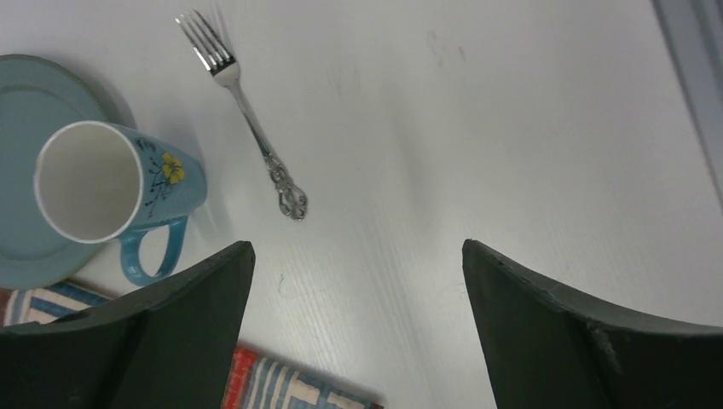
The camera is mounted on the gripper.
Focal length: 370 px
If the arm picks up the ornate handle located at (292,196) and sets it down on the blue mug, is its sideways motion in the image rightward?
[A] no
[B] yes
A
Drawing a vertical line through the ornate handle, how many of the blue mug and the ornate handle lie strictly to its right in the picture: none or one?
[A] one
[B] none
B
